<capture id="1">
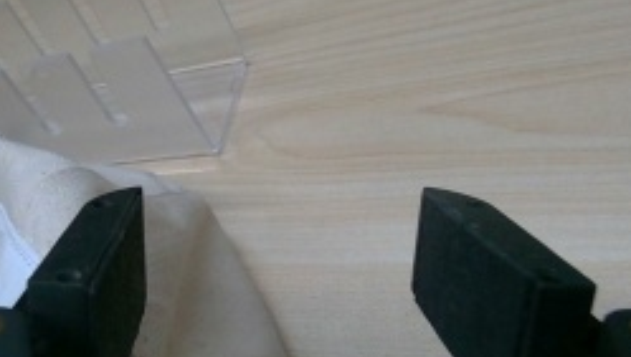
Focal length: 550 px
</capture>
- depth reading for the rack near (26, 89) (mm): 225
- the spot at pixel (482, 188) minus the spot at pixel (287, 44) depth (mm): -85
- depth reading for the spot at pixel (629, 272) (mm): 167
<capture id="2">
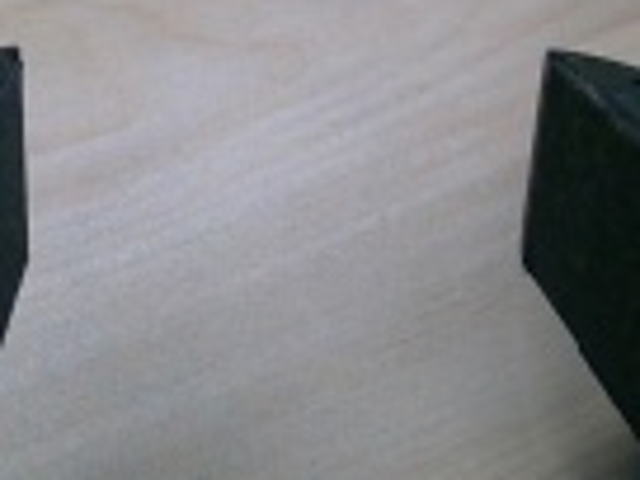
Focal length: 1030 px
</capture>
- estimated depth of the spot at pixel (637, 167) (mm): 92
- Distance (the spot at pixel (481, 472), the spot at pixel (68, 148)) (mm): 78
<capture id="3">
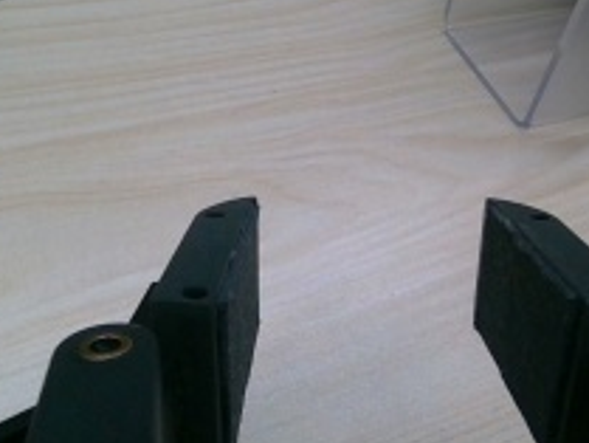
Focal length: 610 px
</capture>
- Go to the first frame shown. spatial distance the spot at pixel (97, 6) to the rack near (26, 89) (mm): 71
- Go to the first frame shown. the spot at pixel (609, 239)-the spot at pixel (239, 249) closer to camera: spot at pixel (609, 239)
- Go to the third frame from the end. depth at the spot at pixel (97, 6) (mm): 274
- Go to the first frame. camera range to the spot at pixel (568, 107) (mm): 210
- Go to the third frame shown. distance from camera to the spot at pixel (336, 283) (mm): 182
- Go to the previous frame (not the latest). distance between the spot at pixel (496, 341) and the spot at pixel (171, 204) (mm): 53
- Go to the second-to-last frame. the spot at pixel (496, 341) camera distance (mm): 158
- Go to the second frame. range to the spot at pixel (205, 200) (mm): 160
